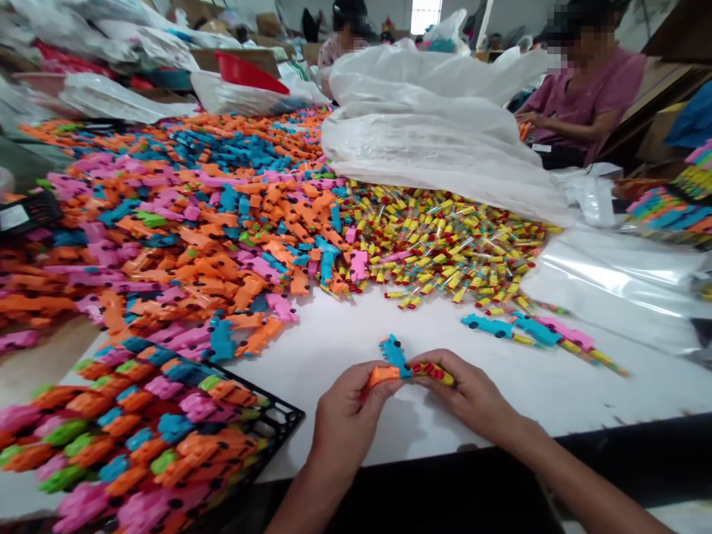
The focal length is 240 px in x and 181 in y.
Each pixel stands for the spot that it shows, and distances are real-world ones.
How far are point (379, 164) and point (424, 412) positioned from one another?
53.5cm

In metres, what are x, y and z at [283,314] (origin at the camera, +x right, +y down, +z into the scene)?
(-0.115, 0.104, 0.403)

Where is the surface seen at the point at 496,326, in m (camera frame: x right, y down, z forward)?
(0.223, 0.126, 0.344)

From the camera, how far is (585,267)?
387 millimetres

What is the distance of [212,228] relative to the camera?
1.556ft

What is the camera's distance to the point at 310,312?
0.42 metres

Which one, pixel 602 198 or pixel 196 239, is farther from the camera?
pixel 602 198

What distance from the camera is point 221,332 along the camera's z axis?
369mm

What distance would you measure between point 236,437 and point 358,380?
0.12 metres

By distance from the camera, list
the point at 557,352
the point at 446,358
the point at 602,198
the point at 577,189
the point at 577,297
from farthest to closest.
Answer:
the point at 577,189
the point at 602,198
the point at 577,297
the point at 557,352
the point at 446,358

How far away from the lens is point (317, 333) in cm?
38.8

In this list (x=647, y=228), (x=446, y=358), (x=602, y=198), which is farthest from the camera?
(x=602, y=198)

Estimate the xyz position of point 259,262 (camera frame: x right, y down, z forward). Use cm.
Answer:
(-16.4, -0.9, 44.0)

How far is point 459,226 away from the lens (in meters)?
0.43

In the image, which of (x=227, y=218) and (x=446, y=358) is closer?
(x=446, y=358)

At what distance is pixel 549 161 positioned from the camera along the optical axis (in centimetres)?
74.4

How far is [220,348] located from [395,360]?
9.70 inches

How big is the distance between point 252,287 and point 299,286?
72 millimetres

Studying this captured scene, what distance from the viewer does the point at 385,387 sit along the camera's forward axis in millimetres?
242

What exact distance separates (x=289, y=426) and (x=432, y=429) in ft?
0.56

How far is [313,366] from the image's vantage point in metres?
0.34

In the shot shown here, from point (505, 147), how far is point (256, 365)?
800mm

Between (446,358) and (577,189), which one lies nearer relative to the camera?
(446,358)
